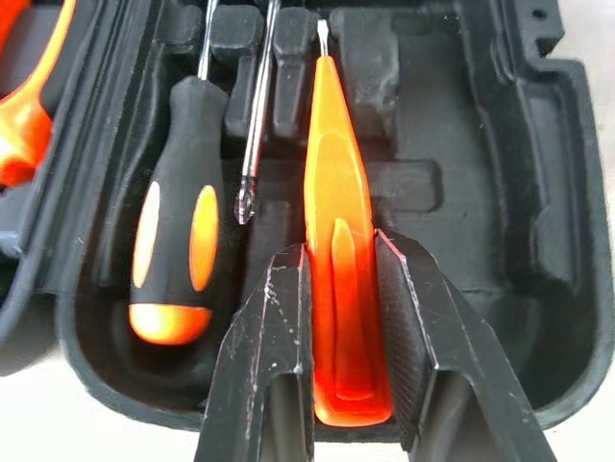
the depth at point (145, 283)?
A. 9.4 cm
B. 34.4 cm
C. 18.0 cm
Answer: A
Give the 3D distance separating point (128, 324) and point (406, 246).
A. 7.6 cm
B. 54.7 cm
C. 28.3 cm
D. 14.6 cm
Answer: A
Find out if point (265, 128) is farther than 30 cm from the camera
A. Yes
B. No
Answer: B
Compare the depth of point (406, 246) and point (387, 97); which is closer to the camera?
A. point (406, 246)
B. point (387, 97)
Answer: A
So how far away from us is point (176, 234) in this picture?
A. 23.7 cm
B. 9.8 cm
C. 15.2 cm
Answer: B
how far point (387, 97) from point (145, 283)
A. 8.5 cm
B. 17.9 cm
Answer: A
Now find how far point (265, 128) is from point (258, 125).
Answer: 0.3 cm
